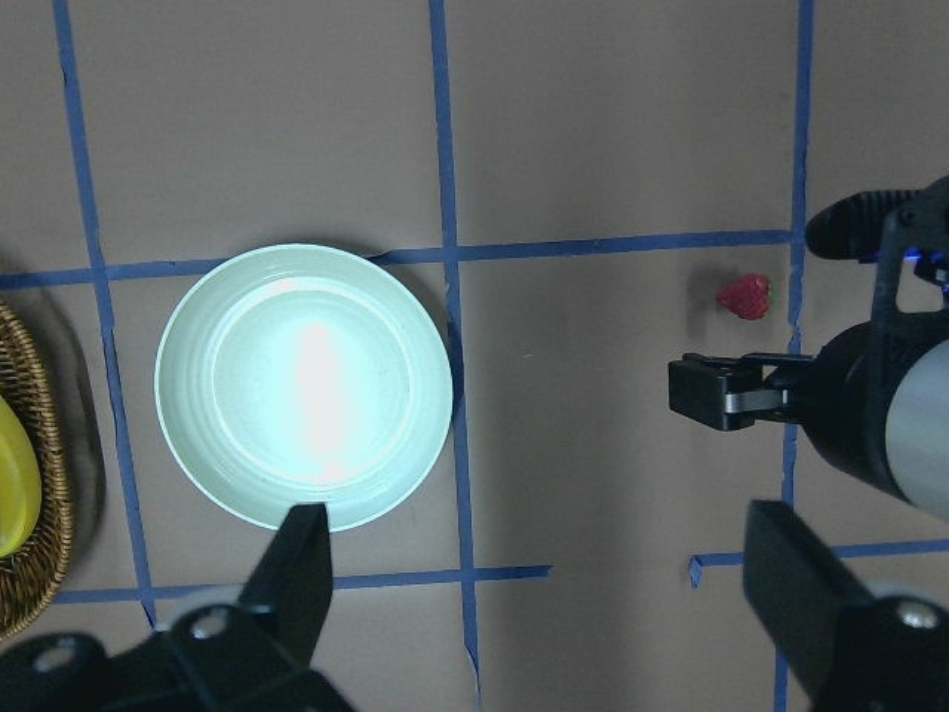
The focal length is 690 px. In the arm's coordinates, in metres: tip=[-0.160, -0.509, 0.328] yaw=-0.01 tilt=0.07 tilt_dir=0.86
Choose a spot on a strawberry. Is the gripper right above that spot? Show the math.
Strawberry: pixel (746, 295)
Where the gripper would land: (493, 336)
Error right in the image ≈ 0.164 m
Error up in the image ≈ 0.028 m
Image right, in the arm's axes = (cos(yaw), sin(yaw)) = (cos(-0.01), sin(-0.01)) = (1.000, -0.010)
Image up, in the arm's axes = (-sin(yaw), cos(yaw)) = (0.010, 1.000)
Move = error right × image right + error up × image up = 0.164 × (1.000, -0.010) + 0.028 × (0.010, 1.000) = (0.164, 0.026) m
Goal = tip + move = (-0.160, -0.509) + (0.164, 0.026) = (0.004, -0.483) m
Length of the move = √(0.164² + 0.026²) = 0.166 m
Lined up (within 0.02 m)? 0.166 ≥ 0.02, so no
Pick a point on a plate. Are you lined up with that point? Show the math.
Plate: pixel (304, 377)
Where the gripper would land: (493, 336)
Error right in the image ≈ -0.131 m
Error up in the image ≈ -0.026 m
Image right, in the arm's axes = (cos(yaw), sin(yaw)) = (cos(-0.01), sin(-0.01)) = (1.000, -0.010)
Image up, in the arm's axes = (-sin(yaw), cos(yaw)) = (0.010, 1.000)
Move = error right × image right + error up × image up = -0.131 × (1.000, -0.010) + (-0.026) × (0.010, 1.000) = (-0.131, -0.025) m
Goal = tip + move = (-0.160, -0.509) + (-0.131, -0.025) = (-0.291, -0.534) m
Length of the move = √((-0.131)² + (-0.025)²) = 0.133 m
Lined up (within 0.02 m)? 0.133 ≥ 0.02, so no
